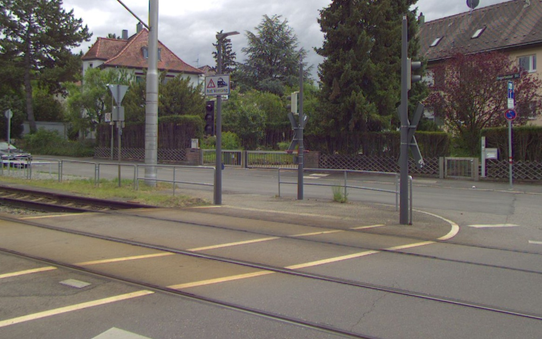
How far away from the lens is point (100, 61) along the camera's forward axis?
37628 mm

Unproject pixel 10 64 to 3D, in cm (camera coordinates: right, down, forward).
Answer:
(-2227, -857, 3661)

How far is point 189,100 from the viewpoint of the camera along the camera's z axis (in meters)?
31.8

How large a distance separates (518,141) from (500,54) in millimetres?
7461

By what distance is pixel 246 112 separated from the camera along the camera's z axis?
105 ft

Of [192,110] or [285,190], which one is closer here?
[285,190]

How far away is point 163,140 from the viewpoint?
2904 centimetres

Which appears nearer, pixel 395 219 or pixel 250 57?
pixel 395 219

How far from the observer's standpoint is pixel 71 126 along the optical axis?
3841cm

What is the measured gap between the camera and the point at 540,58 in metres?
30.5

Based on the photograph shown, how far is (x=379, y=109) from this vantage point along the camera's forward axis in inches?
938

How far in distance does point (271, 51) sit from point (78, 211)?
44577 mm

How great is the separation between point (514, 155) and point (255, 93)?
2605cm

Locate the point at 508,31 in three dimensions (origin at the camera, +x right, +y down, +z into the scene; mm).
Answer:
(15682, -8943, 32520)

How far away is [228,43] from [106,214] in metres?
45.1

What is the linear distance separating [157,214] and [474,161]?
18.4 metres

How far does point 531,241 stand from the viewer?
800 centimetres

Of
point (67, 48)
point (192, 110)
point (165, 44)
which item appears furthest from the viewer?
point (165, 44)

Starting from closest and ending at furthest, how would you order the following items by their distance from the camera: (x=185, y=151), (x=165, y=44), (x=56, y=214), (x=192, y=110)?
1. (x=56, y=214)
2. (x=185, y=151)
3. (x=192, y=110)
4. (x=165, y=44)

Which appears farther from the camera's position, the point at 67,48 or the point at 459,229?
the point at 67,48

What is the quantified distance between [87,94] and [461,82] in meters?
24.8

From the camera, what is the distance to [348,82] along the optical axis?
22.3 metres

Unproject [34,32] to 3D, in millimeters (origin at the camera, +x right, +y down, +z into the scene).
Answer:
(-20801, -11599, 37736)
